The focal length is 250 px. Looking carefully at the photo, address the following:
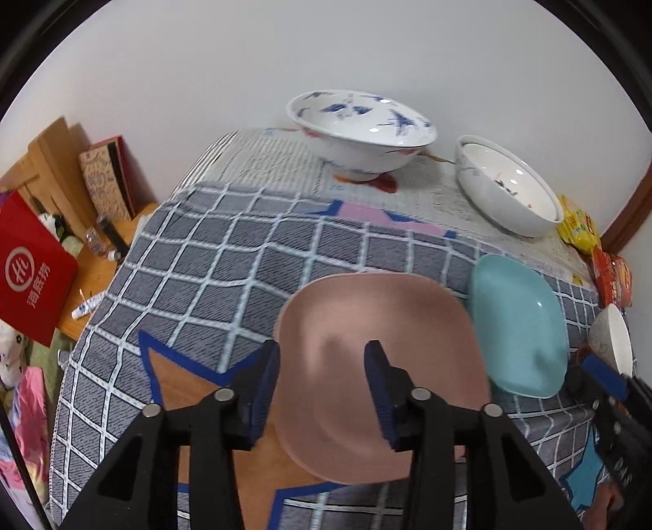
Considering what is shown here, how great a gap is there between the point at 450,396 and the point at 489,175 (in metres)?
0.370

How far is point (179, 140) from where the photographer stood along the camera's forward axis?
37.7 centimetres

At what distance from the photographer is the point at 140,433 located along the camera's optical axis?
5.0 cm

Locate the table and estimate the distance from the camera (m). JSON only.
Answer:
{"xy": [228, 261], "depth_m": 0.206}

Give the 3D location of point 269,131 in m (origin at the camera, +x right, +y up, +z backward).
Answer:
(-0.084, 0.246, -0.347)

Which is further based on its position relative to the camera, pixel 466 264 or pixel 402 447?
pixel 466 264

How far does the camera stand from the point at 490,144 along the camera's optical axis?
0.997 ft

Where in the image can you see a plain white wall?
[203,82]

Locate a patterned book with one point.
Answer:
(108, 179)

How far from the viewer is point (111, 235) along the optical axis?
1.193 ft

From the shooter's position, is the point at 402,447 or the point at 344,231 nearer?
the point at 402,447

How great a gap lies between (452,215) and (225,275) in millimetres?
270

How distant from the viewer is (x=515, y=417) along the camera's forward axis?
0.471ft

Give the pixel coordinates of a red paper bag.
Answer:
(32, 268)

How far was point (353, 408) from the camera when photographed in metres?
0.145

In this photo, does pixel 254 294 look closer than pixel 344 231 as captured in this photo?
Yes

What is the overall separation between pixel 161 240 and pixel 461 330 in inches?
11.24

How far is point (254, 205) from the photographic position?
0.247 metres

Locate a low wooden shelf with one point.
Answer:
(49, 162)

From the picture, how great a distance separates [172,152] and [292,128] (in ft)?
0.868

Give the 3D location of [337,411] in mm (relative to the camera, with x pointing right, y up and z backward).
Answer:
(10, -80, -144)

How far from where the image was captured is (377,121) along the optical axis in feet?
1.009
